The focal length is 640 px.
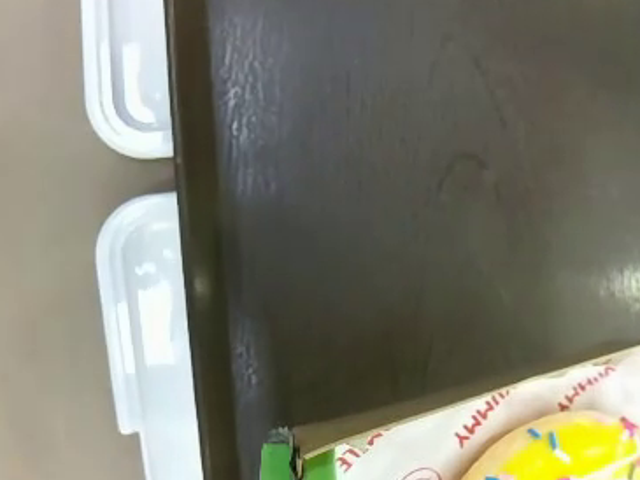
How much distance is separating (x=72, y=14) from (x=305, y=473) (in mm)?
423

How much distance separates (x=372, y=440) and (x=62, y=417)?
0.396 m

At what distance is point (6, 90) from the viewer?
0.430m

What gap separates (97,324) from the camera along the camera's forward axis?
466 millimetres

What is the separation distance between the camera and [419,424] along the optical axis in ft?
0.505

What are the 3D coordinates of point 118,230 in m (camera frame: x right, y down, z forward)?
(-0.144, -0.008, 0.440)

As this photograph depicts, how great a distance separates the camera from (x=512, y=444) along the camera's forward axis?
0.157 meters

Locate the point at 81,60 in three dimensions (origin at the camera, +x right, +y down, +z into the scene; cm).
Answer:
(-17.5, -13.8, 44.1)

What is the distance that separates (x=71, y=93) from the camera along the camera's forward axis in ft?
1.452

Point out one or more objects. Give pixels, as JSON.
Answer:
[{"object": "tray", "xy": [437, 132]}]

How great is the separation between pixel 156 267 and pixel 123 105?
123 millimetres

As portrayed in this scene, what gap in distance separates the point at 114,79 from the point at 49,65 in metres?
0.055

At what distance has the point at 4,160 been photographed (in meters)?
0.435

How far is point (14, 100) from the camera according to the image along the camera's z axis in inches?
17.03

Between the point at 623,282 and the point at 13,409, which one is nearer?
the point at 623,282

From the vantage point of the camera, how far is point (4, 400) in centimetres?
45.3

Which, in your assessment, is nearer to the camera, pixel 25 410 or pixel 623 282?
pixel 623 282
